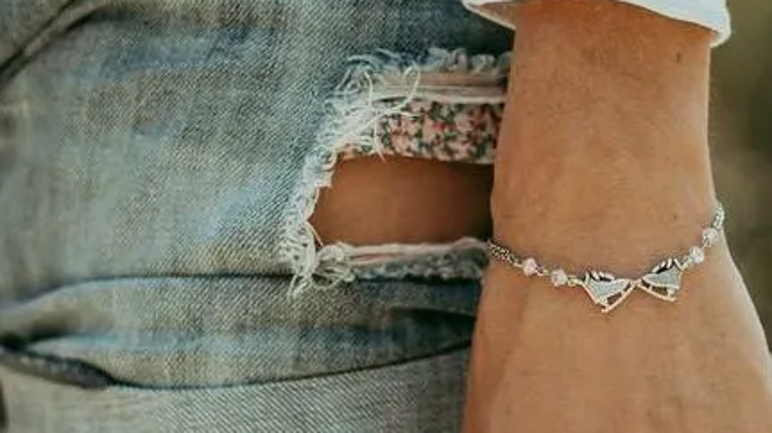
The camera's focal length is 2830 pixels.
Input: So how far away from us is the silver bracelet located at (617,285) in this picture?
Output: ~75.4cm.
